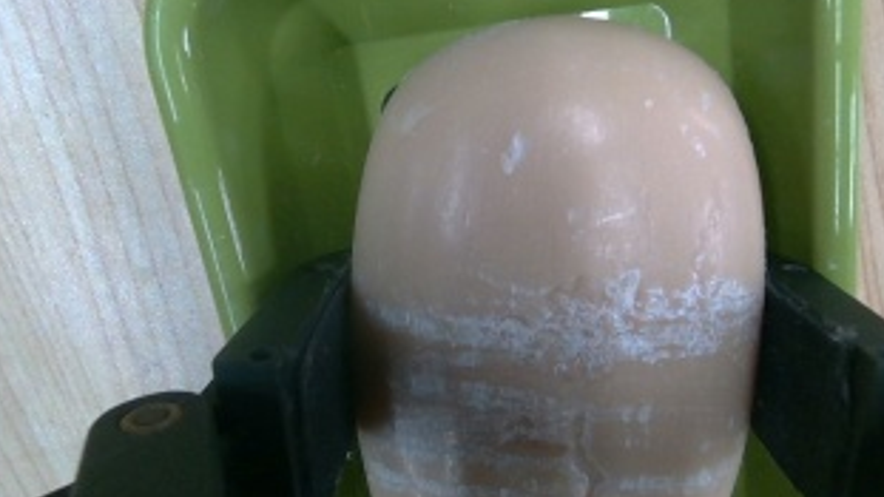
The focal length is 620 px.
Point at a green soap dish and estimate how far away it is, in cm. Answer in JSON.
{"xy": [294, 18], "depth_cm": 9.5}
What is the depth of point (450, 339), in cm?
6.7
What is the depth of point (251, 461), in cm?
6.6
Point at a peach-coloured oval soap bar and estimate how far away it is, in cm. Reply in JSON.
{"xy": [558, 268], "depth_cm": 6.3}
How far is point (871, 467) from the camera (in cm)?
6.8
